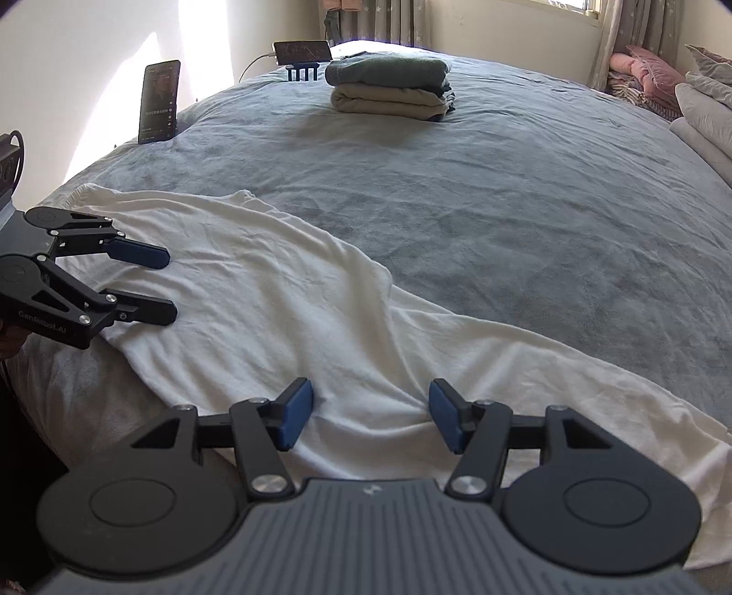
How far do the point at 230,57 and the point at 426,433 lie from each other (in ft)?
6.532

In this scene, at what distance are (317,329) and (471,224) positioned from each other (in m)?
0.168

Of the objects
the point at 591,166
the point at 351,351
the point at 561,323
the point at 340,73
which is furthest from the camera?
the point at 340,73

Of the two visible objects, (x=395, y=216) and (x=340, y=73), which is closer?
(x=395, y=216)

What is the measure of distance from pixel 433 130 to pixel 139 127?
0.536 m

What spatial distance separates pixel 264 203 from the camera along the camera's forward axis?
289 mm

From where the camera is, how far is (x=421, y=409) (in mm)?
156

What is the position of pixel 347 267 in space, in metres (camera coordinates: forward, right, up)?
(0.228, -0.014, 0.025)

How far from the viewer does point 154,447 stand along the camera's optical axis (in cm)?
6.5

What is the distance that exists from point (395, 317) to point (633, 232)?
0.302 meters

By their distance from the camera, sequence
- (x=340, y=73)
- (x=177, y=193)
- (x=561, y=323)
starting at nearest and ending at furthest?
(x=561, y=323) → (x=177, y=193) → (x=340, y=73)

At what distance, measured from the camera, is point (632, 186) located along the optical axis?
368 millimetres

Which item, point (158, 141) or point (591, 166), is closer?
point (591, 166)

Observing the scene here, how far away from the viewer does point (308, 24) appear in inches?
73.46

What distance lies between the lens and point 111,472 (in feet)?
0.155

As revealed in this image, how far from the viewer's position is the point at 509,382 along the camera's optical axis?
0.558 feet

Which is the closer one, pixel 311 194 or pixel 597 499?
pixel 597 499

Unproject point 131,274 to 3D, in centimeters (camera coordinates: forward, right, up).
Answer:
(23.1, -19.6, 2.5)

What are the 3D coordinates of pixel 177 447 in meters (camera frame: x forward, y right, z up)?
(0.062, -0.042, -0.032)

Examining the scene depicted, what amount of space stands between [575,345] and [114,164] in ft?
2.120

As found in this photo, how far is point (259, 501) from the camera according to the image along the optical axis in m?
0.051

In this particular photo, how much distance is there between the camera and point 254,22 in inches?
54.62

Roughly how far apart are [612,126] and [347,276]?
34.20 inches
